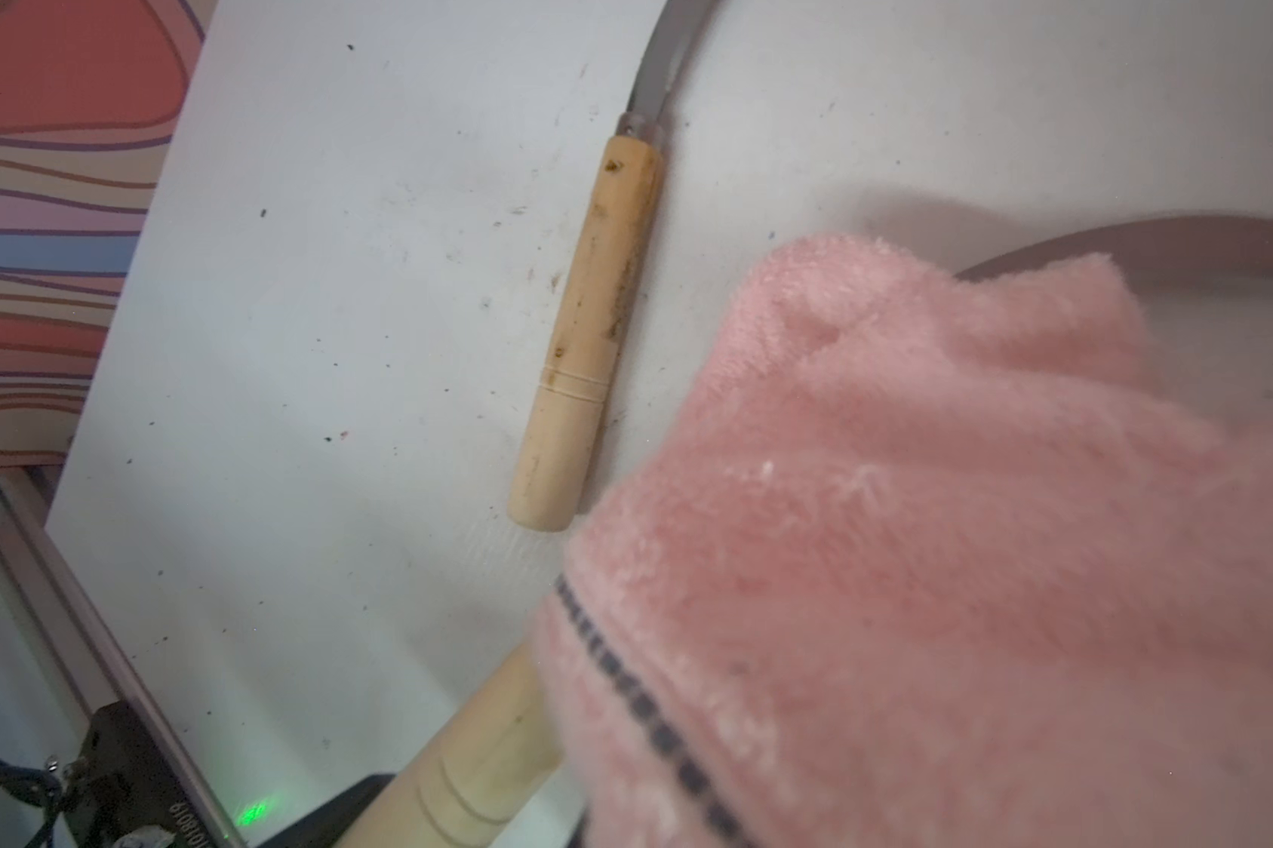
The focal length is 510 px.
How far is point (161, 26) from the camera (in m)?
0.342
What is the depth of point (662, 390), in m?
0.183
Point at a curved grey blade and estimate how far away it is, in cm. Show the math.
Pixel: (1210, 245)
Endpoints: (1202, 291), (1208, 215)
Size in pixels = sqrt((1208 - 1202)^2 + (291 - 215)^2) = 76 px
Actual size: about 1.8 cm
Depth = focal length * actual size / size in pixels = 510 * 1.8 / 76 = 12.1 cm
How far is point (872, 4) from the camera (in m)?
0.164
